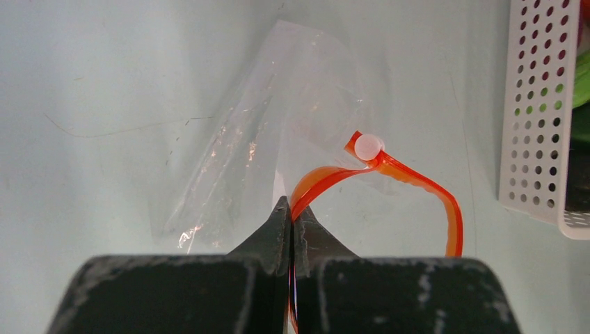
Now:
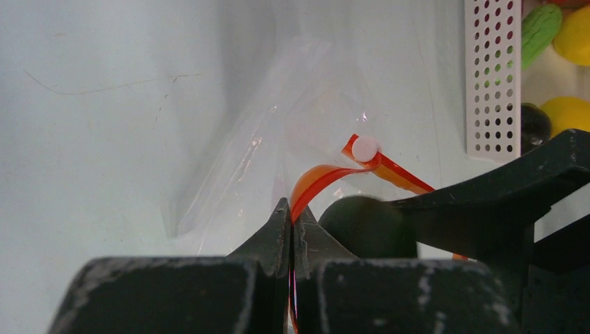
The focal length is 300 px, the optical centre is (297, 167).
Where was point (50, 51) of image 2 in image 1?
[70, 96]
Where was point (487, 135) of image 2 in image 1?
[524, 183]
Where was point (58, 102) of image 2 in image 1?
[75, 145]
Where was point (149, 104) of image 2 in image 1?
[160, 147]
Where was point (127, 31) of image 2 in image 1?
[142, 75]
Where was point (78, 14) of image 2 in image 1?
[98, 61]
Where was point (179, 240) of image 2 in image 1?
hidden
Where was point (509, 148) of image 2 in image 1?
[550, 203]
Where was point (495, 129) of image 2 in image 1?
[533, 178]
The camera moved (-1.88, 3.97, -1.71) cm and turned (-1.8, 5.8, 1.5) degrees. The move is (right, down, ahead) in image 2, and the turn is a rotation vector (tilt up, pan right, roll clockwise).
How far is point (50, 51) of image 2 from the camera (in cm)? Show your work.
In image 1: (70, 96)
Lens distortion: small
With the camera's turn undone = (70, 96) rotated by (1.8, -5.8, -1.5) degrees = (14, 86)
Parallax in x = 14 - 50 = -36 px
Pixels from centre = 14 - 297 = -283 px
Depth = (focal length * move right - pixels from centre * move ahead) / parallax = (300 * (-1.88) - (-283) * (-1.71)) / (-36) = (-564 - 483.93) / (-36) = -1047.93 / (-36) = 29.1 cm
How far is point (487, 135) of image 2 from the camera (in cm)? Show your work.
In image 1: (524, 183)
Lens distortion: small
With the camera's turn undone = (524, 183) rotated by (1.8, -5.8, -1.5) degrees = (480, 168)
Parallax in y = 168 - 135 = 33 px
Pixels from centre = 168 - 167 = 1 px
Depth = (focal length * move down - pixels from centre * move ahead) / parallax = (300 * 3.97 - 1 * (-1.71)) / 33 = (1191 - (-1.71)) / 33 = 1192.71 / 33 = 36.1 cm
